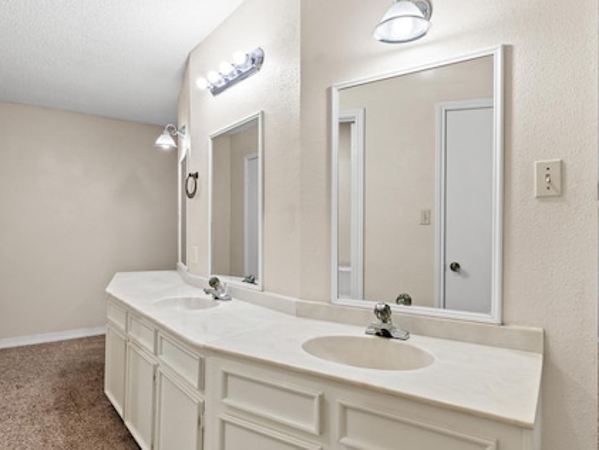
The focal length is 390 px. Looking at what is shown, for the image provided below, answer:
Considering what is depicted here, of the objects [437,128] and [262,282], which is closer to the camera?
[437,128]

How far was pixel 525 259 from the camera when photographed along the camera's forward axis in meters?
1.40

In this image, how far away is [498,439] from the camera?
0.92 metres

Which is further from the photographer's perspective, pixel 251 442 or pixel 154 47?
pixel 154 47

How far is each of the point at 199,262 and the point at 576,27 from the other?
2.31 m

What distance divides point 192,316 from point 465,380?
1.18 m

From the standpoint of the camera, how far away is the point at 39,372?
3.08 meters

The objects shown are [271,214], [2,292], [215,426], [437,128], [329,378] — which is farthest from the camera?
[2,292]

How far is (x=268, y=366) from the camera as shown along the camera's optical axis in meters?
1.22

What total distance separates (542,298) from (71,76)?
144 inches

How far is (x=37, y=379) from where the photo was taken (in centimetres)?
294

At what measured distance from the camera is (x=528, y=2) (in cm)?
140

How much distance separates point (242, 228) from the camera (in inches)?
90.5

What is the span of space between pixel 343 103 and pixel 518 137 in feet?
2.31

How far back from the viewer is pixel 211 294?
2.36 meters

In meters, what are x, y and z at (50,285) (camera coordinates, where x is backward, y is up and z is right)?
(-3.98, -0.65, -2.68)

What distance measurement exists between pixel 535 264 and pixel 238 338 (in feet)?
3.49

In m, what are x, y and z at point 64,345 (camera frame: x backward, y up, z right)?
(-3.82, -1.24, -2.42)

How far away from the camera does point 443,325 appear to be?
1510 mm

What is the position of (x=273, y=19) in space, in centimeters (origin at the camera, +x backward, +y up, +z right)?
(-206, 107, -14)

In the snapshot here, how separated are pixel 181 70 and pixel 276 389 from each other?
2872mm

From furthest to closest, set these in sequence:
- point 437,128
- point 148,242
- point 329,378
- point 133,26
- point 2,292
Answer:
point 148,242, point 2,292, point 133,26, point 437,128, point 329,378

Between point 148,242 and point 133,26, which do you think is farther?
point 148,242
